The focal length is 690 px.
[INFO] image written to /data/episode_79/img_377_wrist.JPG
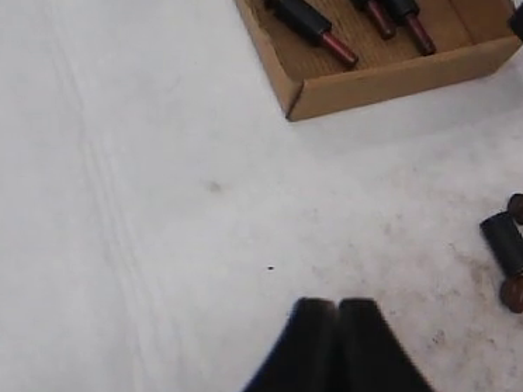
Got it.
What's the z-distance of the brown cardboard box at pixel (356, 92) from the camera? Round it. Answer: 15 in.
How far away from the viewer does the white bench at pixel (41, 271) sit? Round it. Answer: 13 in.
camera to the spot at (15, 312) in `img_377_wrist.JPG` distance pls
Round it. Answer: 13 in.
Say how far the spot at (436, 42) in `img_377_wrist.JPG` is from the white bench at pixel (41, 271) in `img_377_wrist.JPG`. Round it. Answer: 11 in.
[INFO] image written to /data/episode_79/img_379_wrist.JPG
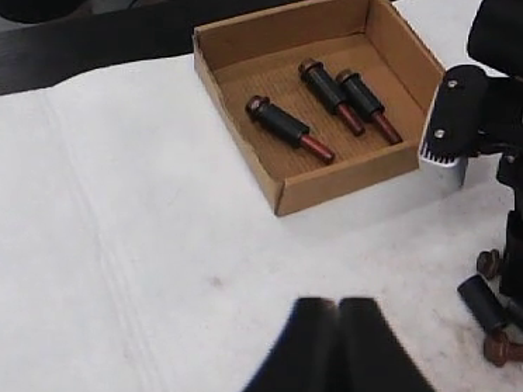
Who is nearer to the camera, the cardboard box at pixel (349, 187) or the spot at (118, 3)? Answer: The cardboard box at pixel (349, 187).
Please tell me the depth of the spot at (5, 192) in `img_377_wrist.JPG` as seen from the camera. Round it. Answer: 14 in.
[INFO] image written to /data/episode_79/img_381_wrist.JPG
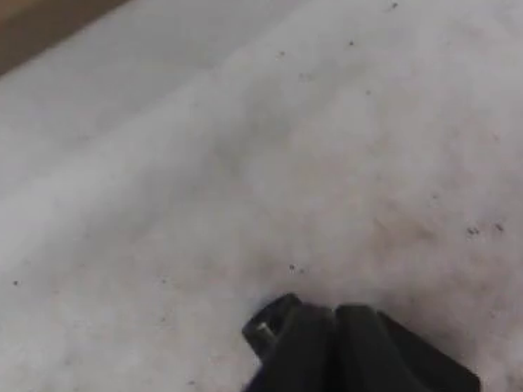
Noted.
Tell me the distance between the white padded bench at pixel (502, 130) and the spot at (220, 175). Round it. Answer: 3 in.
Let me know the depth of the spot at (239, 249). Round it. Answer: 8 in.
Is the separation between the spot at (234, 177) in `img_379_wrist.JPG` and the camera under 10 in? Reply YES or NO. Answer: NO.
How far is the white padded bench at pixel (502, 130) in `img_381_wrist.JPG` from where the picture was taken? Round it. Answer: 8 in.
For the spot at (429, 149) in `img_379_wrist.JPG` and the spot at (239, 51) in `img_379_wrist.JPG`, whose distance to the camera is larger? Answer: The spot at (239, 51) in `img_379_wrist.JPG`.
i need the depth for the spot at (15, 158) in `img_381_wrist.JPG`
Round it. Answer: 8 in.
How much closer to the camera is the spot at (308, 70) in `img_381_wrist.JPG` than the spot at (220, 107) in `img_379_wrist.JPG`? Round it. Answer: 11 in.
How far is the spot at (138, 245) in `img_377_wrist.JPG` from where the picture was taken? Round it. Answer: 14 in.
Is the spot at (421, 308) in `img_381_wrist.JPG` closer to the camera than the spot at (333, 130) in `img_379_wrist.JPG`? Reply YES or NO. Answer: YES.
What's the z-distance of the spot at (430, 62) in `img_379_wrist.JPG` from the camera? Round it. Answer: 20 in.
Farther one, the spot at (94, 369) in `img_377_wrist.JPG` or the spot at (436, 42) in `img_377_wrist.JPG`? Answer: The spot at (436, 42) in `img_377_wrist.JPG`.
